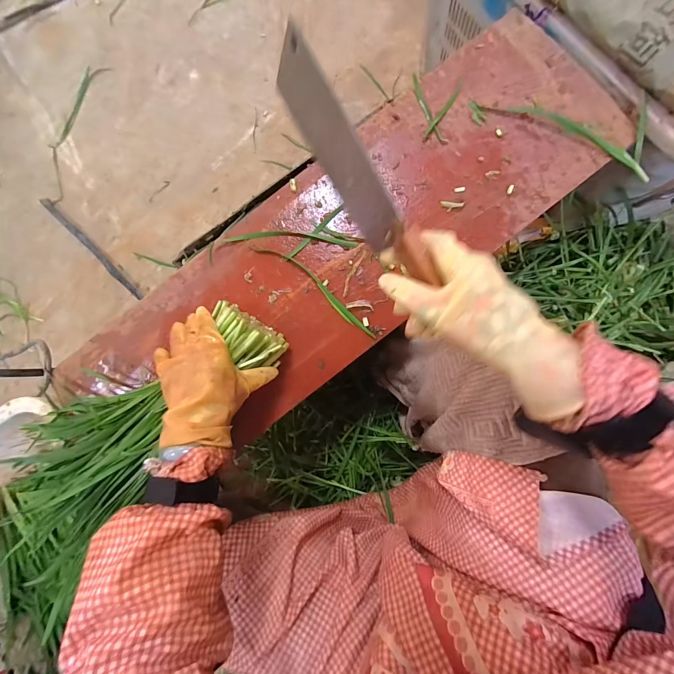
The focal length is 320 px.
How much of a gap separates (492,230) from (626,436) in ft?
1.00

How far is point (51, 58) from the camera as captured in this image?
3.385 ft

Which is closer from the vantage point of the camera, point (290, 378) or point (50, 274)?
point (290, 378)

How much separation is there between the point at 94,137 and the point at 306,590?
4.218 ft

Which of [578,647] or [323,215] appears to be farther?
[323,215]

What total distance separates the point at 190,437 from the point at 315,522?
24.9 centimetres

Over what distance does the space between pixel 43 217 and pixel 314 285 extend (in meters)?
1.00

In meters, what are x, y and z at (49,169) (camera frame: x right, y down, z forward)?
(-0.864, -0.506, 0.963)

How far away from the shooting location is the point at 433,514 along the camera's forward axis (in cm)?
46.1

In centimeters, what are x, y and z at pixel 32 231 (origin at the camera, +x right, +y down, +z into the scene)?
(-89.5, -31.2, 94.4)

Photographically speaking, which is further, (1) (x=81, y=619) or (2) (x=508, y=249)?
(2) (x=508, y=249)

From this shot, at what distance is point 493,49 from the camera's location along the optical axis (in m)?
0.47

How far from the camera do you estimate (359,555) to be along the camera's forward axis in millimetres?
445

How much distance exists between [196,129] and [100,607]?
42.74 inches

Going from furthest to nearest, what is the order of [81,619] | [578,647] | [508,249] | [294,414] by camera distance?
1. [294,414]
2. [508,249]
3. [578,647]
4. [81,619]

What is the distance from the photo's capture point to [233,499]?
509 mm

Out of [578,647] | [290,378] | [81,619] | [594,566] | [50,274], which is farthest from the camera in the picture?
[50,274]

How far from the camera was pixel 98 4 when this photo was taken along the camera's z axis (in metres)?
1.02

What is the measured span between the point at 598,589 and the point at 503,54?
0.68m

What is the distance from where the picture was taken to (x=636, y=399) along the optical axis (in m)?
0.22

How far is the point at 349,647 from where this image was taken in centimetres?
37.4

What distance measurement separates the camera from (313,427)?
0.71 meters

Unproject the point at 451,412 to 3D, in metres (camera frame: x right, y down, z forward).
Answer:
(0.145, 0.095, 0.409)
